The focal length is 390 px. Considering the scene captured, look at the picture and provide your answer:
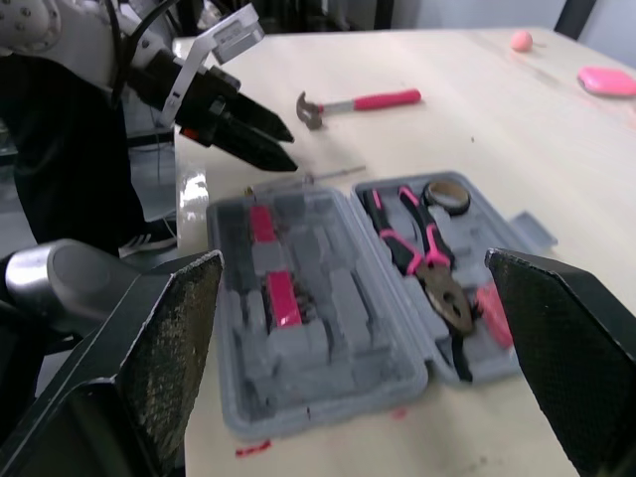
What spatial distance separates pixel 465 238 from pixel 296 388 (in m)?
0.184

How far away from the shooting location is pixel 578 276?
73 millimetres

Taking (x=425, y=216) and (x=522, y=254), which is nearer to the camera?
(x=522, y=254)

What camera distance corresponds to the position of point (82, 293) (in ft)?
1.269

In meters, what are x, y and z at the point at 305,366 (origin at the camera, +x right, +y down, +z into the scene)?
(-0.009, 0.080, 0.243)

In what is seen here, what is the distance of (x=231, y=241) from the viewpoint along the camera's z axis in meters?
0.315

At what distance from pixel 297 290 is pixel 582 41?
2.960ft

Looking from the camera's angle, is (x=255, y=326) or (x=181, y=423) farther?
(x=255, y=326)

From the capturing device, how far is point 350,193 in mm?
374

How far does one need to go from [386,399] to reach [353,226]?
142 mm

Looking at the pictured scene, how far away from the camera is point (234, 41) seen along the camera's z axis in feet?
0.964

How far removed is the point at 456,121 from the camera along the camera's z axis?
19.39 inches

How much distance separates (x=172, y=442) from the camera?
0.068 metres

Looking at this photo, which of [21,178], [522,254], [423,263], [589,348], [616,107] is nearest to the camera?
[589,348]

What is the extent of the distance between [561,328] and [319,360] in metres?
0.188

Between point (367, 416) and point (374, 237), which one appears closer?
point (367, 416)

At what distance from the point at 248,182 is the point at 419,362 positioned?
0.781 ft

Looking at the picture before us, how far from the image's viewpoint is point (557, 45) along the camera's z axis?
748mm

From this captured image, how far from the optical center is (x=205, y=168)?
0.407 m

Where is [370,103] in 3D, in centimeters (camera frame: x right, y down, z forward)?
(6.3, -17.2, 50.0)

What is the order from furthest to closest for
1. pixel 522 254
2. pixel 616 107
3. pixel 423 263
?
1. pixel 616 107
2. pixel 423 263
3. pixel 522 254

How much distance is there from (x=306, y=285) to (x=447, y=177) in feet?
0.607

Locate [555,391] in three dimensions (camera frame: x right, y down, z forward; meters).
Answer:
(0.045, 0.029, 0.074)
